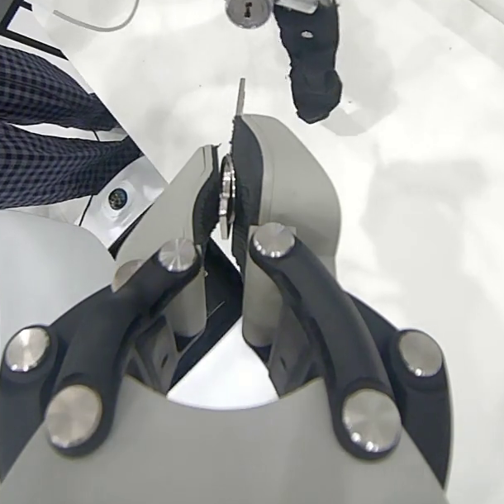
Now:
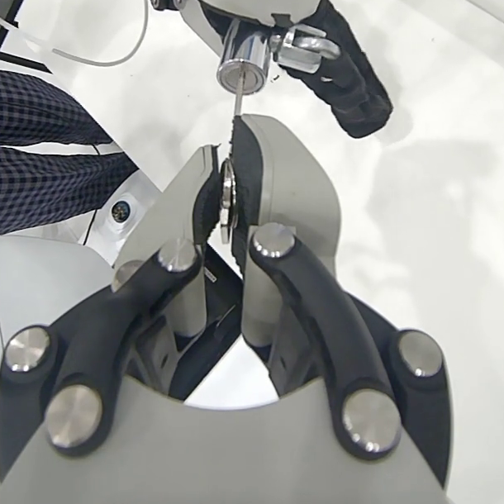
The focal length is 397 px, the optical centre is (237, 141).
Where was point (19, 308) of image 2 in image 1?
[16, 283]
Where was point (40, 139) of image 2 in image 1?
[40, 119]
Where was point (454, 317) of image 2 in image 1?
[449, 325]
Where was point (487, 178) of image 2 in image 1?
[492, 189]
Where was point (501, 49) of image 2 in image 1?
out of view
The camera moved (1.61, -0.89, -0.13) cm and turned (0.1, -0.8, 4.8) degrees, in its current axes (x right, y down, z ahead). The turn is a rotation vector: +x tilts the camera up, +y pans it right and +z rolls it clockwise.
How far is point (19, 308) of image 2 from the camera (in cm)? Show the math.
Match in image 1: (16, 283)
Lens distortion: small
With the camera's turn undone = (16, 283) rotated by (-0.1, 0.8, -4.8) degrees = (36, 300)
Shift in x = 36 - 19 = 17 px
Pixels from centre = 36 - 237 = -201 px
Depth = (focal length * move right - pixels from centre * move ahead) / shift = (397 * 1.61 - (-201) * (-0.13)) / 17 = (639.17 - 26.13) / 17 = 613.04 / 17 = 36.1 cm
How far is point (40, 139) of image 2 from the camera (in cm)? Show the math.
Match in image 1: (40, 119)
Lens distortion: small
With the camera's turn undone = (40, 119) rotated by (-0.1, 0.8, -4.8) degrees = (46, 136)
Shift in x = 46 - 40 = 6 px, too small to triangulate
Depth ~ 89.0 cm
